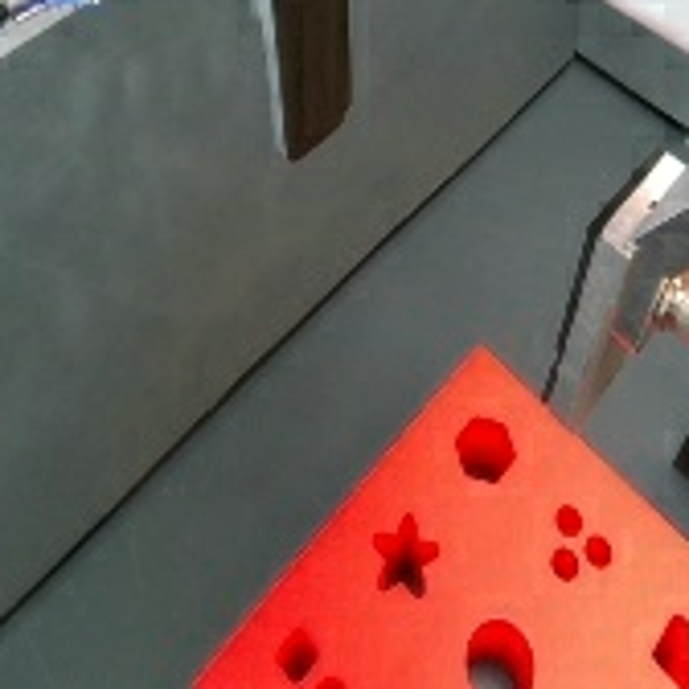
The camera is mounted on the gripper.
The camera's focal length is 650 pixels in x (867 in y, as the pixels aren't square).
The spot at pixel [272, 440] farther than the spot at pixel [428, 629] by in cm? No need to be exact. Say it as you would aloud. twelve centimetres
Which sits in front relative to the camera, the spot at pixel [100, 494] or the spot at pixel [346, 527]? the spot at pixel [346, 527]
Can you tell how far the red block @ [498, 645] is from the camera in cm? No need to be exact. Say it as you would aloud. thirty-four centimetres
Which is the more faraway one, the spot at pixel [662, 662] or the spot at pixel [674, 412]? the spot at pixel [674, 412]
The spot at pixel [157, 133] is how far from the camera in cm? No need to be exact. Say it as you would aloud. forty-three centimetres
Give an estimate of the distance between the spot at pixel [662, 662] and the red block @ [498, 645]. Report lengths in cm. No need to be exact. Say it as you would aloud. nine centimetres
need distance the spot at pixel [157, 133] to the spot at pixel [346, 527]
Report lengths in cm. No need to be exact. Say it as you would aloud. twenty-three centimetres
